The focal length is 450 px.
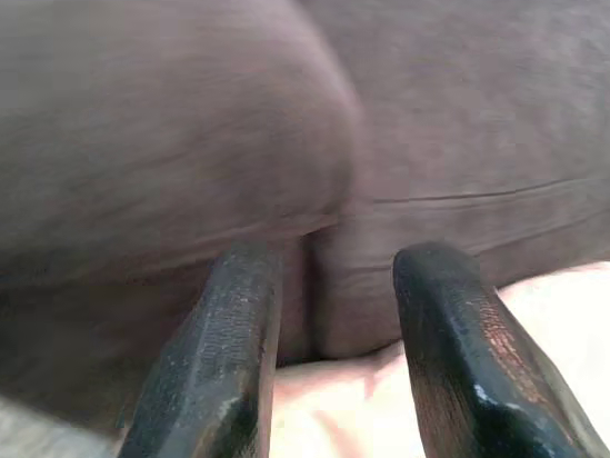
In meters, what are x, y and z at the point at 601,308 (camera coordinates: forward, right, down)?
(0.361, 0.240, 0.064)

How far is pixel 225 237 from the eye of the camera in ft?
0.60

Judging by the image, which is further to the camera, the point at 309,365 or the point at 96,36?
the point at 309,365

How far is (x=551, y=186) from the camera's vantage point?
1.111 ft

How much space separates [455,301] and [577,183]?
34.2cm

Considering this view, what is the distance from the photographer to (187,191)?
163mm

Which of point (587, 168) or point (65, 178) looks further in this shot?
point (587, 168)

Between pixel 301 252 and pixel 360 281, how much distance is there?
0.162 ft

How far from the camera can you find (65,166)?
14.0cm

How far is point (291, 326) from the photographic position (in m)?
0.33

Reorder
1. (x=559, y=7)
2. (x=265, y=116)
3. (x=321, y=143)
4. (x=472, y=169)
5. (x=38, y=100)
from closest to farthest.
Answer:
(x=38, y=100) < (x=265, y=116) < (x=321, y=143) < (x=472, y=169) < (x=559, y=7)

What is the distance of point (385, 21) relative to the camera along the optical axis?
35.7cm

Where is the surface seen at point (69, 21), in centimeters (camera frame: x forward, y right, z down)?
(14.2, -7.5, -6.6)

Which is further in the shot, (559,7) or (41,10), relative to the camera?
(559,7)

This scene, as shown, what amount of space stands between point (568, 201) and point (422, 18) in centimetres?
18.6

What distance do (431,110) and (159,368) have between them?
293 millimetres

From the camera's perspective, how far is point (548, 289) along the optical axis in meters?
0.36

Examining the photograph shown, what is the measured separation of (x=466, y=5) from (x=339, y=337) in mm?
287

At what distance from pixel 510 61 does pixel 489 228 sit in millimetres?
128

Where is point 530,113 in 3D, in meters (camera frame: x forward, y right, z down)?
(0.328, 0.165, -0.084)

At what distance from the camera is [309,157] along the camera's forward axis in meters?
0.19

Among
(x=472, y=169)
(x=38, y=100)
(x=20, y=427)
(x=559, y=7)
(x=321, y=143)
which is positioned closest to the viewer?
(x=38, y=100)

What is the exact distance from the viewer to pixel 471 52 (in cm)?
33.9
